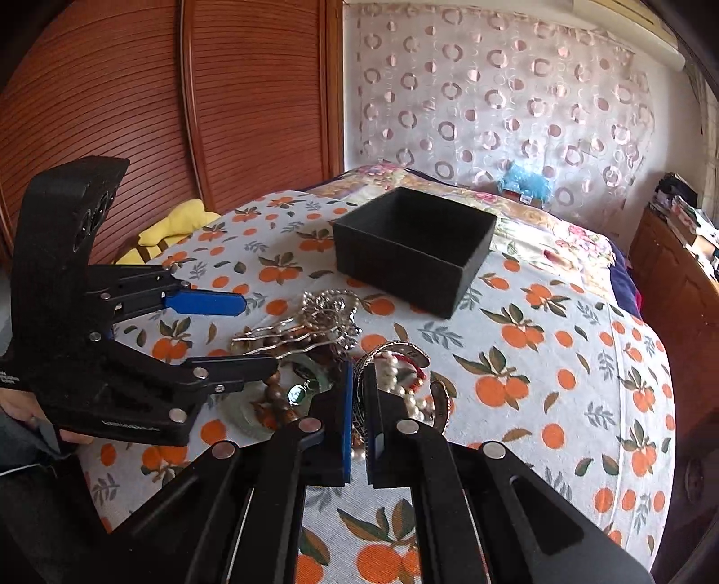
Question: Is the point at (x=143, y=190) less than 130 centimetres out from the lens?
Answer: yes

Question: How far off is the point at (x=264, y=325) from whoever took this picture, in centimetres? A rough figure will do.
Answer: 23

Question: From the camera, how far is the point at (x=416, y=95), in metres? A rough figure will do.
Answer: 1.60

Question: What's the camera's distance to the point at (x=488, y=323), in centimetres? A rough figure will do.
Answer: 23

